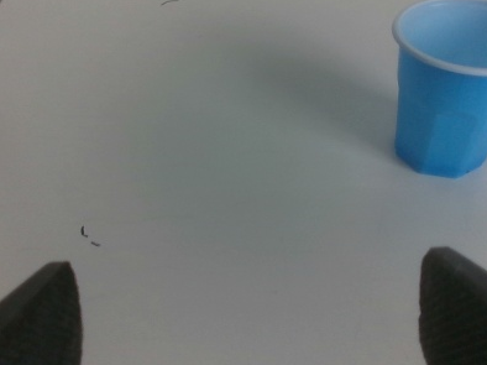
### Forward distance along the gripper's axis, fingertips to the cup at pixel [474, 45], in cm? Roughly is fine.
20

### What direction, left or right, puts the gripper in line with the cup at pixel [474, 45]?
right

